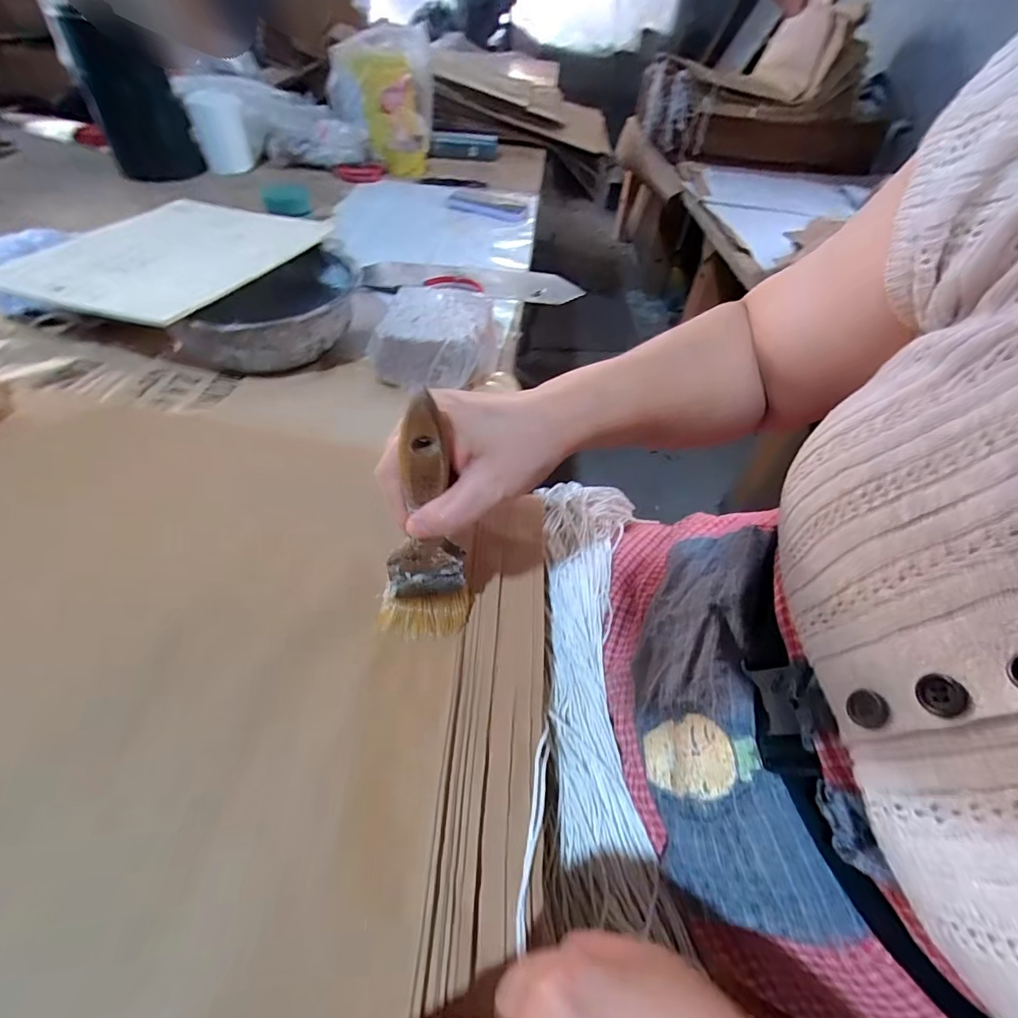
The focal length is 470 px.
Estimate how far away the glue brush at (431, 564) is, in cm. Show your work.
Opposite edges: (426, 389), (426, 634)
Real span parallel to the image plane ≈ 13.3 cm
Span in pixels = 634 − 389 = 245 px
Distance = focal length × real span / span in pixels = 470 × 13.3 / 245 = 25.5 cm
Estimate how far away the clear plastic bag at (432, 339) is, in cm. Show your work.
Opposite edges: (370, 339), (497, 339)
Real span parallel to the image plane ≈ 14.4 cm
Span in pixels = 497 − 370 = 127 px
Distance = focal length × real span / span in pixels = 470 × 14.4 / 127 = 53.3 cm
